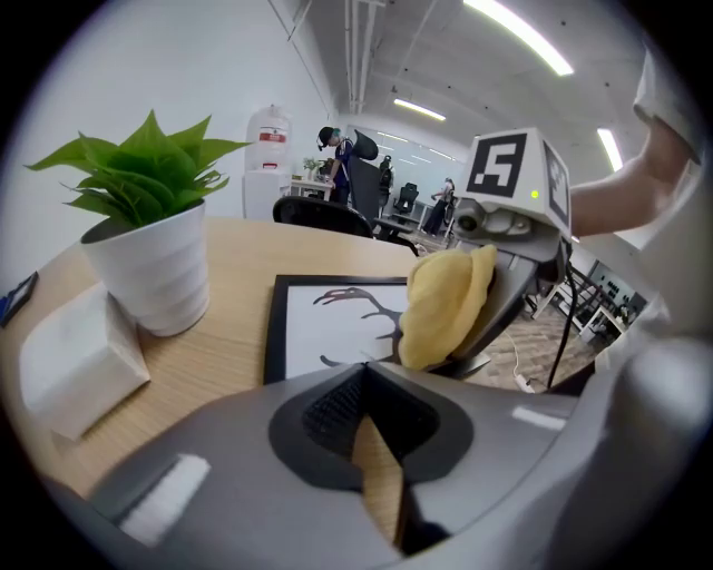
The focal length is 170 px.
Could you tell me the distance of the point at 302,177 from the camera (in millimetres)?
1731

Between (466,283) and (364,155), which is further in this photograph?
(364,155)

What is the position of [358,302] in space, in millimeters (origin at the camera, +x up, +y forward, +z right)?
(-20, 181, 1)

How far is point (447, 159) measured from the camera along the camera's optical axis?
3466 mm

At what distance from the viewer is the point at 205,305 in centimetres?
12.4

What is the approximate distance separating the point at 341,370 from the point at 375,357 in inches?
1.63

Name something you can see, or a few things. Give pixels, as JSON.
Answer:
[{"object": "white cylinder", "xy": [270, 135]}]

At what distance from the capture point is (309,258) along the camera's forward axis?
9.85 inches

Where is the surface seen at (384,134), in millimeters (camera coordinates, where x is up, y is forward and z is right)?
(3680, 3288, 682)

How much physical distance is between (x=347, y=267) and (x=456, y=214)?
6.35 inches

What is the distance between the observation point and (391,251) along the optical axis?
1.145 ft

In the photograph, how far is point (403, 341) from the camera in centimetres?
10.2

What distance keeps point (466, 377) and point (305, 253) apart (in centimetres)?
26.6

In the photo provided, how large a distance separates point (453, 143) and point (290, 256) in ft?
17.470

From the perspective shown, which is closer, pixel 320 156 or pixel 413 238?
pixel 320 156

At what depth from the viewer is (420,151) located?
3.441m

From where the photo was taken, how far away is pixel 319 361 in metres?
0.116

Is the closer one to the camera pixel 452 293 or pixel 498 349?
pixel 452 293
